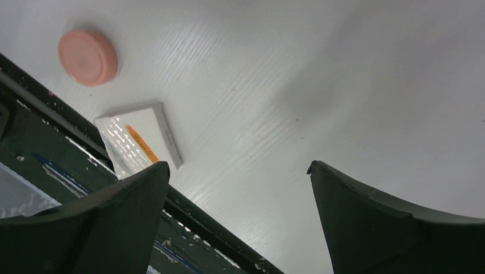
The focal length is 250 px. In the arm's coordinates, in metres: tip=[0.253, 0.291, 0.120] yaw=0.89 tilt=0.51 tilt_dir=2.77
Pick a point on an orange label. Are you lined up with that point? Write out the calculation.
Orange label: at (132, 131)
Where the gripper would land: (258, 112)
Error right in the picture ≈ -0.136 m
Error up in the picture ≈ -0.025 m
Picture right, in the arm's axes = (cos(yaw), sin(yaw)) = (cos(0.89), sin(0.89)) = (0.629, 0.777)
Picture up, in the arm's axes = (-sin(yaw), cos(yaw)) = (-0.777, 0.629)
Move = error right · picture right + error up · picture up = -0.136 · (0.629, 0.777) + (-0.025) · (-0.777, 0.629) = (-0.066, -0.121) m
Goal = tip + move = (0.253, 0.291) + (-0.066, -0.121) = (0.187, 0.170) m
Length of the move = √((-0.066)² + (-0.121)²) = 0.138 m
Lined up (within 0.02 m)? 0.138 ≥ 0.02, so no
